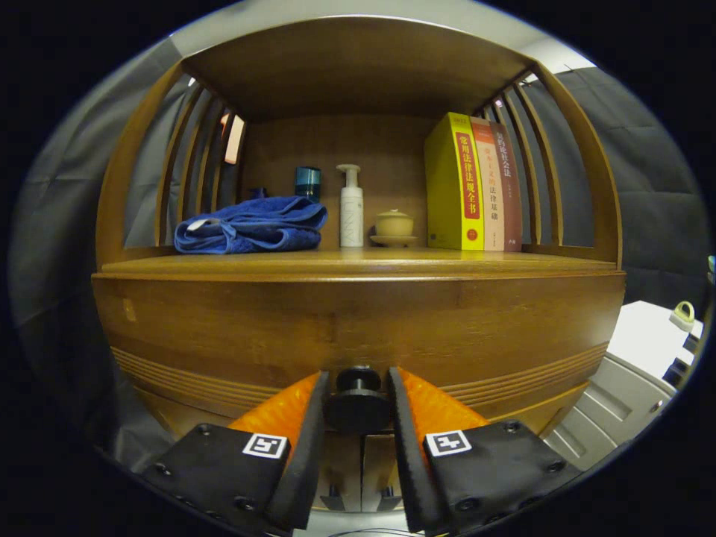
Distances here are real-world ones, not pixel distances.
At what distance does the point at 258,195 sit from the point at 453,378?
0.488m

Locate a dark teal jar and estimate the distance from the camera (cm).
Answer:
(309,183), 44.8 cm

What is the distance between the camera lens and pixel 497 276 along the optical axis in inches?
5.54

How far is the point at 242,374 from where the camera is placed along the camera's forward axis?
0.146 metres

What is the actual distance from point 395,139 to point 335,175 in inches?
6.89

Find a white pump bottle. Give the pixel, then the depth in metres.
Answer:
[350, 206], 0.467 metres

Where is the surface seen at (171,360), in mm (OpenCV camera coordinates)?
(-157, 86, 146)

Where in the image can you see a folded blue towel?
(252, 226)

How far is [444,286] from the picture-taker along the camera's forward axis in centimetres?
14.1

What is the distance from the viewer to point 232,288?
14.0 centimetres

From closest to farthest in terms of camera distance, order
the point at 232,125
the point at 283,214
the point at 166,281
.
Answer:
the point at 166,281 → the point at 283,214 → the point at 232,125

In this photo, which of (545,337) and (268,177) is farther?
(268,177)

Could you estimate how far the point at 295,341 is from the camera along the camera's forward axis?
14.4 centimetres

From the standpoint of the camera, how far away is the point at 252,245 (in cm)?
25.7

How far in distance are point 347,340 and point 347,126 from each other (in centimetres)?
55.2

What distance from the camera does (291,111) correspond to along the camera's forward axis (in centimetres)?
45.6

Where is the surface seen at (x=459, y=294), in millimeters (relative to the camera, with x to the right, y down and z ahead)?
(63, 18, 141)

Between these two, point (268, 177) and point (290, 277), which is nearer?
point (290, 277)

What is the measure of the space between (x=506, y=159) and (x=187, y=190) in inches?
21.25

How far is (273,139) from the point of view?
48.3 centimetres

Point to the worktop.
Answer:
[397, 261]
